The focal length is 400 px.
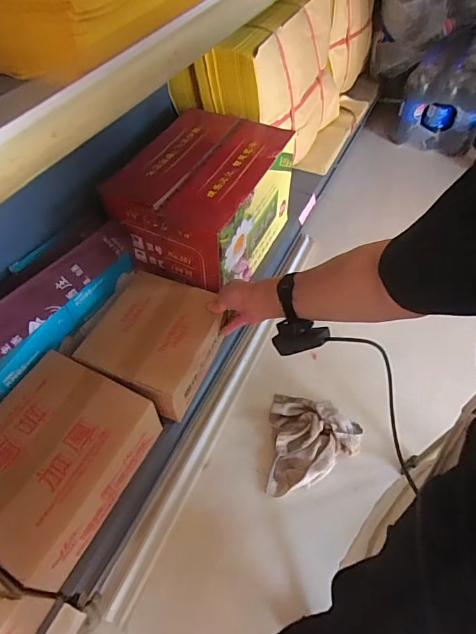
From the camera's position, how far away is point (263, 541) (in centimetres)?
65.8

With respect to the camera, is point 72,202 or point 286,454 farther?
point 286,454

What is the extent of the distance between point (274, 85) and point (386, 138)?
21.99 inches

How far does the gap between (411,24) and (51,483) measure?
1.107 metres

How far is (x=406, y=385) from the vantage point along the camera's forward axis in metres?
0.770

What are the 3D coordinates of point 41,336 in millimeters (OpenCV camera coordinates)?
(-297, 28, 590)

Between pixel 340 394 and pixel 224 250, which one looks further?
pixel 340 394

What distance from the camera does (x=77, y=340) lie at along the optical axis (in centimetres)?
66.4

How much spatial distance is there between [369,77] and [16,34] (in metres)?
0.993

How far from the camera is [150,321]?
24.94 inches

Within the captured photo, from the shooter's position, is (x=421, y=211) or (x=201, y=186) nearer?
(x=201, y=186)

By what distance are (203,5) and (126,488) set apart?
580 mm

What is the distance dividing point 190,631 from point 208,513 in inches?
5.97

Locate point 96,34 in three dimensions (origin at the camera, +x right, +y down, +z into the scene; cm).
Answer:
(-10.8, -21.5, 28.8)

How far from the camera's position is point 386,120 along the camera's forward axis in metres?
1.170

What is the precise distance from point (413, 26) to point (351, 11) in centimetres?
15.0

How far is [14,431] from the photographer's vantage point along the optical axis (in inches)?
20.62

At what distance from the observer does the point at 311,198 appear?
0.910 m

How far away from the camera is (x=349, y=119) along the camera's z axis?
3.205ft

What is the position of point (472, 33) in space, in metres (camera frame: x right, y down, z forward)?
(0.545, -0.665, 0.942)

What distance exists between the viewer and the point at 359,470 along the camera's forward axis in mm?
707

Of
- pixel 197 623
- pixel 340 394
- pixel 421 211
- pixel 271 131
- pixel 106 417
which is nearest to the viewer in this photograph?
pixel 106 417

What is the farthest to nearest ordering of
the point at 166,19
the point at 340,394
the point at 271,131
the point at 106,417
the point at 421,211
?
the point at 421,211 → the point at 340,394 → the point at 271,131 → the point at 106,417 → the point at 166,19
